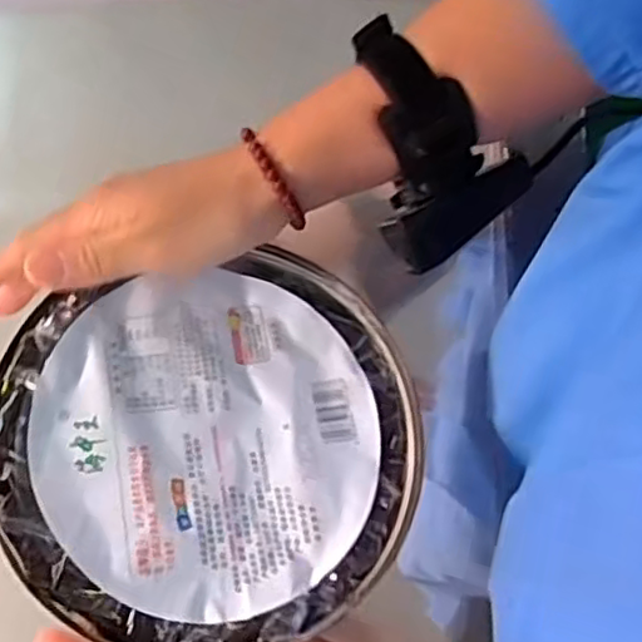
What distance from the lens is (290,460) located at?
1.140 ft

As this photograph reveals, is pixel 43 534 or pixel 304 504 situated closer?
pixel 43 534

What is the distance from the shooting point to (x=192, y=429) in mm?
340

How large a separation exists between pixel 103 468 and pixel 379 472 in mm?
123

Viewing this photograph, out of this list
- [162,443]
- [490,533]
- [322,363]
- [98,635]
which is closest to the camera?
[98,635]

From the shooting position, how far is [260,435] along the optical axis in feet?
1.146

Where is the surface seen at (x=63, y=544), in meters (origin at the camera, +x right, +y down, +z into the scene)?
(-0.102, 0.089, 0.305)

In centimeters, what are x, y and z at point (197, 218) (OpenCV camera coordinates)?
(-5.1, -4.2, 31.3)

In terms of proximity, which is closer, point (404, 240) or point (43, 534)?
point (43, 534)

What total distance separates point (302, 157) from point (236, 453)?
0.132 meters

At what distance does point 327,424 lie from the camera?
35.8cm

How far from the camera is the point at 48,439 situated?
317 millimetres

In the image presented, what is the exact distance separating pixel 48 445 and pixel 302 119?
0.566ft

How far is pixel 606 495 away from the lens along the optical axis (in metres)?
0.257

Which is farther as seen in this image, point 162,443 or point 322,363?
point 322,363

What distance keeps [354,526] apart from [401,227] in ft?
0.442

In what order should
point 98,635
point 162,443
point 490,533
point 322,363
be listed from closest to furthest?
1. point 98,635
2. point 162,443
3. point 322,363
4. point 490,533

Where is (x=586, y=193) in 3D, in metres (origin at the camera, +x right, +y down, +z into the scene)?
(0.120, -0.058, 0.359)

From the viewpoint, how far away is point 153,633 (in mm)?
307

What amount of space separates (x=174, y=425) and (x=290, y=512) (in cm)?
6.2

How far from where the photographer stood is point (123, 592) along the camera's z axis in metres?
0.304

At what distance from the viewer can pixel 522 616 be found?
0.280 metres

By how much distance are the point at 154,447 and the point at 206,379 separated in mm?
38
